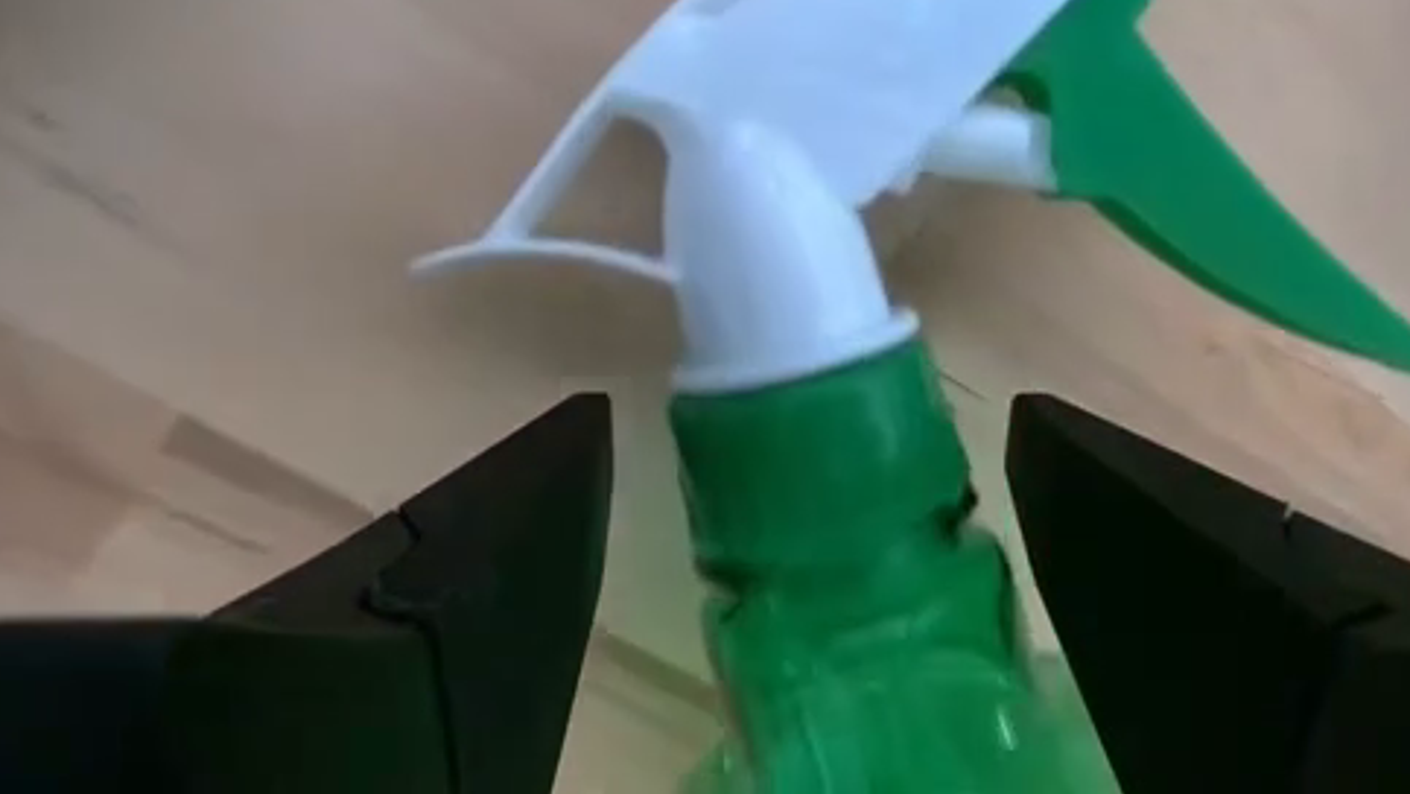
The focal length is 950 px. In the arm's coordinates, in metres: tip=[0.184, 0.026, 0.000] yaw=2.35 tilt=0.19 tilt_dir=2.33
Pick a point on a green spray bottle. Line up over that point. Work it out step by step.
Green spray bottle: pixel (856, 532)
Where the gripper would land: (819, 445)
Offset right in the picture: about -0.002 m
Offset up in the picture: about 0.002 m
Picture right, in the arm's axes = (cos(yaw), sin(yaw)) = (cos(2.35), sin(2.35)) = (-0.703, 0.711)
Picture up, in the arm's axes = (-sin(yaw), cos(yaw)) = (-0.711, -0.703)
Move = offset right * picture right + offset up * picture up = -0.002 * (-0.703, 0.711) + 0.002 * (-0.711, -0.703) = (0.000, -0.003) m
New position = tip + move = (0.184, 0.026) + (0.000, -0.003) = (0.184, 0.023) m
Length of the move = sqrt(0.000^2 + (-0.003)^2) = 0.003 m
Lined up to begin with (within 0.02 m)? 0.003 < 0.02, so yes
